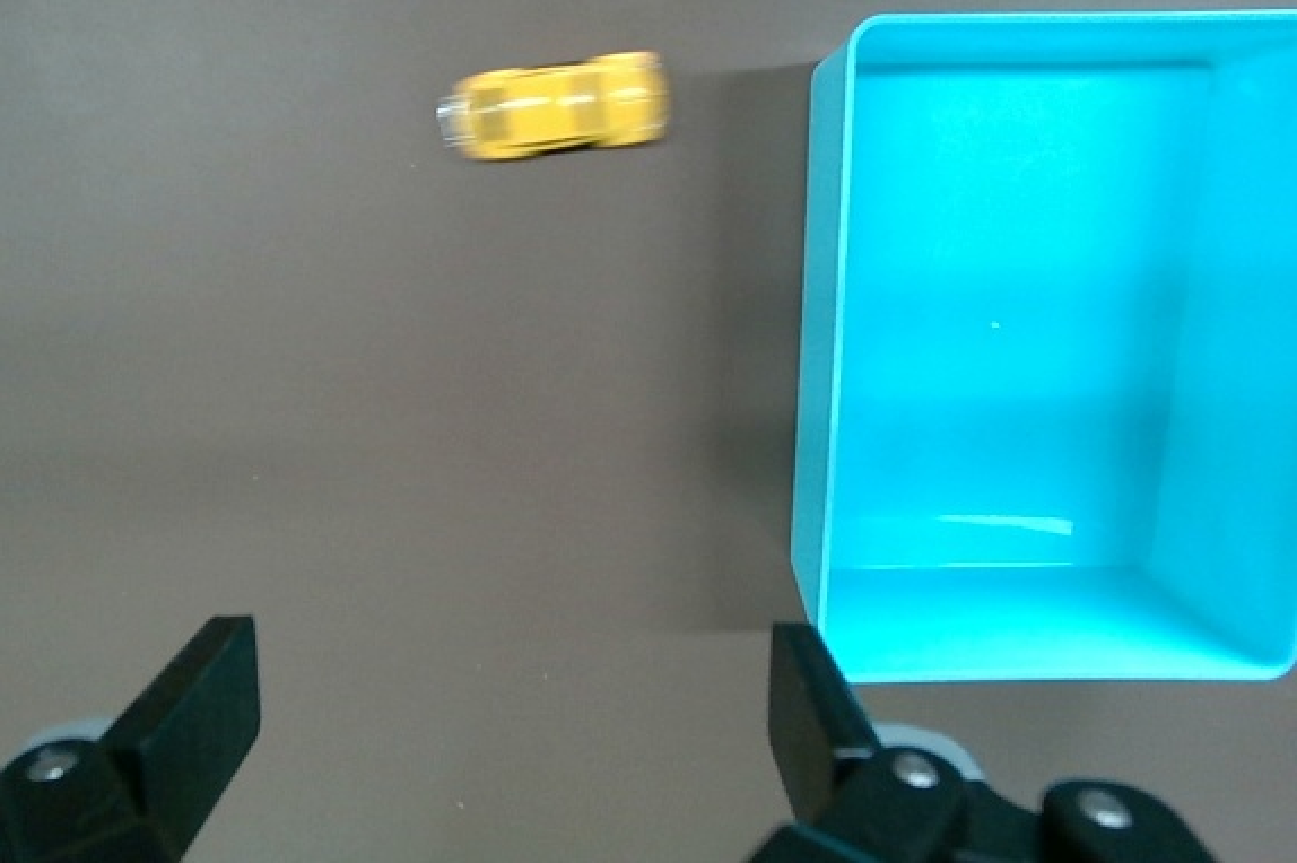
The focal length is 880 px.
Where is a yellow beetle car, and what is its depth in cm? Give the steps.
Pixel: (554, 111)
Edge pixels: (439, 122), (668, 94)
Size in pixels = √((668 − 439)² + (122 − 94)²) = 231 px
Actual size ≈ 12.7 cm
Distance = focal length × actual size / size in pixels = 880 × 12.7 / 231 = 48.4 cm
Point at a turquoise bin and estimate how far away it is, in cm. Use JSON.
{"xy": [828, 367], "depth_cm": 42.5}
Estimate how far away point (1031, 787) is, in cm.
56.5
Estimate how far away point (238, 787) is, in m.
0.57
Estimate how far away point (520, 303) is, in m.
0.50
